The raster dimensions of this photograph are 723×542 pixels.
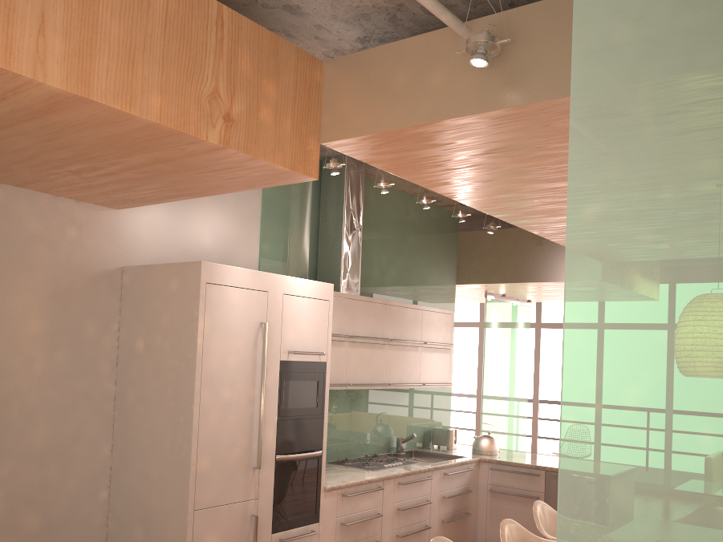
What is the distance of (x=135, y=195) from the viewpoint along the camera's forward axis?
12.8ft

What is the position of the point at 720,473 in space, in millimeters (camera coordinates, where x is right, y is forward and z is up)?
(675, 1328, -382)

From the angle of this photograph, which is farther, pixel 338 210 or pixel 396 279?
pixel 396 279

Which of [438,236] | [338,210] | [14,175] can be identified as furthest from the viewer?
[438,236]

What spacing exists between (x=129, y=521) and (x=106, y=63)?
271 centimetres

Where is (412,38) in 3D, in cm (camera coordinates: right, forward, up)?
(22, 319, 101)

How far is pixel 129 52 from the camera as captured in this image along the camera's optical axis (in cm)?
257

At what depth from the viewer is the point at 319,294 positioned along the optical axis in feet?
15.5

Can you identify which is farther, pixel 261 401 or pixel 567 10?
pixel 261 401

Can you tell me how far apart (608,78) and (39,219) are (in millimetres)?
3299

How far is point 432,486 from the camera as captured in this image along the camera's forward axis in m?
5.84

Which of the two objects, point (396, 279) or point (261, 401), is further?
point (396, 279)

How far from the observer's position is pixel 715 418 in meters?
1.35

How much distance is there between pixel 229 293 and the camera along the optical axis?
4.07 m

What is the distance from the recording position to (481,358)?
1226 cm

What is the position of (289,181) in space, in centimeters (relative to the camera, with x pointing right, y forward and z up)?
(-35, 346, 43)

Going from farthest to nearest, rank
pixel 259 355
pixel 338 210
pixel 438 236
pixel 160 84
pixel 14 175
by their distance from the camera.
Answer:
pixel 438 236 > pixel 338 210 > pixel 259 355 > pixel 14 175 > pixel 160 84

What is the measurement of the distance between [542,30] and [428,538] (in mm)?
4293

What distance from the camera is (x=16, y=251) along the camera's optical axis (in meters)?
3.79

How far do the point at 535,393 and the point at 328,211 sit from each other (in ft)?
23.2

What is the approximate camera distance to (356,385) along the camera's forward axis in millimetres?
5487

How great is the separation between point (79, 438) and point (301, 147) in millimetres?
2176

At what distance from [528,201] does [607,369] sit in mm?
3091
